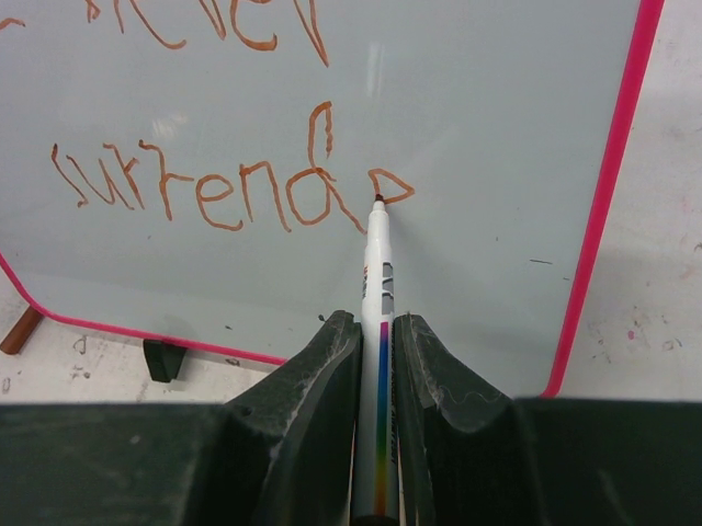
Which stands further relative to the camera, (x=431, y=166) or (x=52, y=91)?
(x=52, y=91)

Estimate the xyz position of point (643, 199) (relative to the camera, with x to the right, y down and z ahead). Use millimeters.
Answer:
(193, -42, 298)

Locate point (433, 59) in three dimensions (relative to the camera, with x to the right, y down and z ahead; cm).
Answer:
(2.8, -6.9, 16.0)

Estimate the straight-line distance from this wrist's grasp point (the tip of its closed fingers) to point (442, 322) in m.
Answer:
0.090

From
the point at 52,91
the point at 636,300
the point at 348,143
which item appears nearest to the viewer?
the point at 348,143

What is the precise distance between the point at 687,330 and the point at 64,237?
1.197 ft

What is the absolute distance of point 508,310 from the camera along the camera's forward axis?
0.697 ft

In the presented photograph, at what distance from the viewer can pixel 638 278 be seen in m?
0.278

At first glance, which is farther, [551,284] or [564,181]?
[551,284]

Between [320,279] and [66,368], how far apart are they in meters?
0.227

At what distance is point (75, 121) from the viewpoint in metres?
0.231

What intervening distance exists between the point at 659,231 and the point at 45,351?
1.422 ft

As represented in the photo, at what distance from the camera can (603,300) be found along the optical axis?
27.8cm

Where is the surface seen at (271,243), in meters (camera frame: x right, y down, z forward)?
(-0.038, -0.009, 0.236)

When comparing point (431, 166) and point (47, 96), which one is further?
point (47, 96)

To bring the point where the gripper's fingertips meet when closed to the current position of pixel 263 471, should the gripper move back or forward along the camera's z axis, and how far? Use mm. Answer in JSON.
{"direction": "back", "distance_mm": 106}

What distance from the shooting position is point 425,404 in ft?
0.243

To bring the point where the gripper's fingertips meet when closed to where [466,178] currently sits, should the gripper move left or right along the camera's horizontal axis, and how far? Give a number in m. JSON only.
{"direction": "right", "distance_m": 0.037}

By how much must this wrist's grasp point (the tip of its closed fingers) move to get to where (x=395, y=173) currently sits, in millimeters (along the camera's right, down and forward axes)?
(10, -54, 42)

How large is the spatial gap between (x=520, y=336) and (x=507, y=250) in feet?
0.163

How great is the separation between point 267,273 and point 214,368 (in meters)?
0.107

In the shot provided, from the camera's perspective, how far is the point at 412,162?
18.6cm

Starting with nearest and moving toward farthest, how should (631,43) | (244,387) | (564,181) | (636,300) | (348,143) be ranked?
(631,43)
(564,181)
(348,143)
(636,300)
(244,387)

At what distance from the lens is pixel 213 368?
32.2 cm

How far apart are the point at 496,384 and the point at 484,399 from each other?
18.1 centimetres

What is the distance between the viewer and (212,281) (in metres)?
0.268

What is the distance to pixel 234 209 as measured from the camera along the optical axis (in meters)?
0.231
